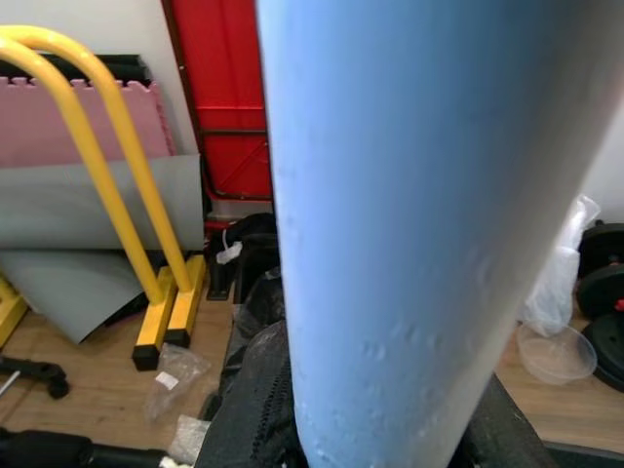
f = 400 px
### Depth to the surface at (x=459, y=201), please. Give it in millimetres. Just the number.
47

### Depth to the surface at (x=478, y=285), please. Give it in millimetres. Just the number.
51

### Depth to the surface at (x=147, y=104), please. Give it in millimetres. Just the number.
1046

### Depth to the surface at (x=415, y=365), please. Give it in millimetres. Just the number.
57

